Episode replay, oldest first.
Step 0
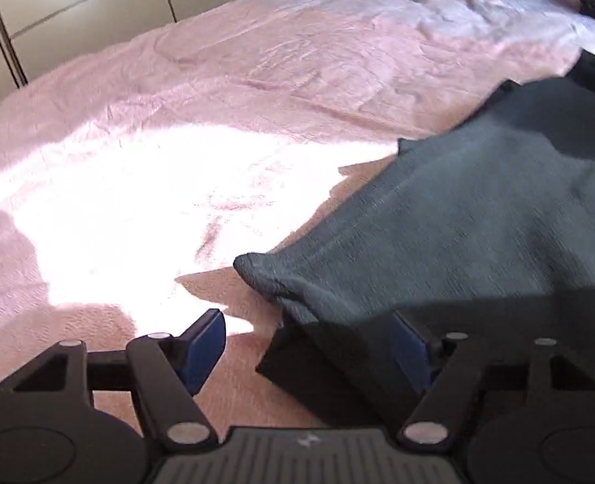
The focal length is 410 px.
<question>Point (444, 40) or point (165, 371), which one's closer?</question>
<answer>point (165, 371)</answer>
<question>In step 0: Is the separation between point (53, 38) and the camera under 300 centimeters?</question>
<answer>yes</answer>
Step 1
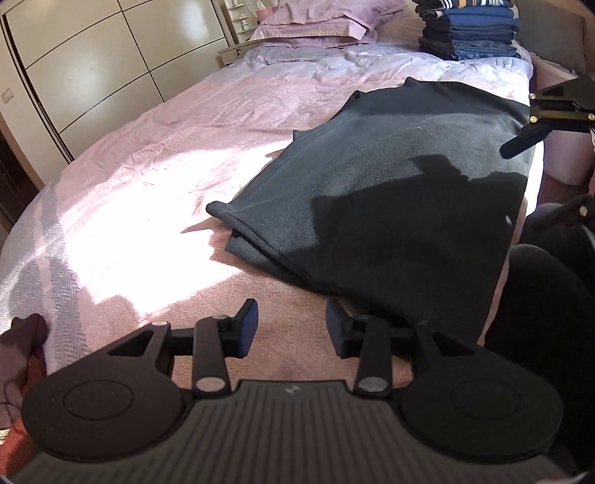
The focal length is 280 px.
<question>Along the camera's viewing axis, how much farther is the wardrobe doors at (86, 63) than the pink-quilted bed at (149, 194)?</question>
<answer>approximately 90.3 centimeters</answer>
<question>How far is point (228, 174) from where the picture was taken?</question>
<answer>approximately 44.8 centimeters</answer>
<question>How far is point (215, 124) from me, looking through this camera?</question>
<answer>approximately 67.2 centimeters</answer>
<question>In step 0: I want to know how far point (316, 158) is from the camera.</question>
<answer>approximately 40.0 centimeters</answer>
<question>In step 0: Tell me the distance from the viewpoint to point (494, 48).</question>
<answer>approximately 56.8 centimeters</answer>
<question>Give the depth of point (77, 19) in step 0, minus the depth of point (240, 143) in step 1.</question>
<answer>115.3 centimeters</answer>
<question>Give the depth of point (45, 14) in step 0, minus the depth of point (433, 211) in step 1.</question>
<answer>134.3 centimeters</answer>
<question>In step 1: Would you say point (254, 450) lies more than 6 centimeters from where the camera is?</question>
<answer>no</answer>
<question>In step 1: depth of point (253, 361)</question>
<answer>approximately 19.7 centimeters</answer>
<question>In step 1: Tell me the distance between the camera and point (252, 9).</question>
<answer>approximately 169.3 centimeters</answer>
